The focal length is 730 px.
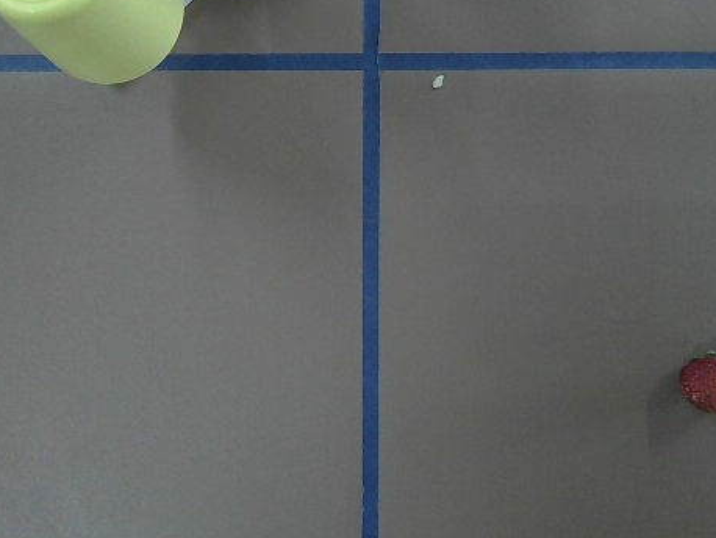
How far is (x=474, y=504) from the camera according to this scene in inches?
17.00

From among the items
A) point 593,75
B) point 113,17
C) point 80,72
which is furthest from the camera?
point 593,75

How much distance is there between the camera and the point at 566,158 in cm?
42.0

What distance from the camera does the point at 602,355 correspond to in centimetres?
42.5

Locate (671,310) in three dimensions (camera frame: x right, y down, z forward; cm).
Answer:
(18.2, 2.4, 42.3)

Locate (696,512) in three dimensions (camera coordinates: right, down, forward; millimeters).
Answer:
(197, 142, 428)

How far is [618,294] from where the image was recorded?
423 mm

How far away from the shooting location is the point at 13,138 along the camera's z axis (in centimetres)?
42.8

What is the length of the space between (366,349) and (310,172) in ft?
0.357

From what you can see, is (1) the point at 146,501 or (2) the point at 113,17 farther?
(1) the point at 146,501

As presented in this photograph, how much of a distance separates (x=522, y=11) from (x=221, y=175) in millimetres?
200

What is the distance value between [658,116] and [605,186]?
0.166ft

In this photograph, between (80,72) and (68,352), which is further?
(68,352)

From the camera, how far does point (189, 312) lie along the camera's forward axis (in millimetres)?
430

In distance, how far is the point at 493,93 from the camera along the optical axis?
419 millimetres

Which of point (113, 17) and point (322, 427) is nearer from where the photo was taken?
point (113, 17)

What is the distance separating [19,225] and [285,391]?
0.186 meters

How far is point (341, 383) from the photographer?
16.94 inches

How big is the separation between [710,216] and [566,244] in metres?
0.084

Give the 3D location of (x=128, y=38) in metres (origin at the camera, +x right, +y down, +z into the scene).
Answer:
(-0.099, -0.100, 0.310)

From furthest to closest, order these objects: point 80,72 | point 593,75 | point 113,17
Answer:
point 593,75 > point 80,72 > point 113,17

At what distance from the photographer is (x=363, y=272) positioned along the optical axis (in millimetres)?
426

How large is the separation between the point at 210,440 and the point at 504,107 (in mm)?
261
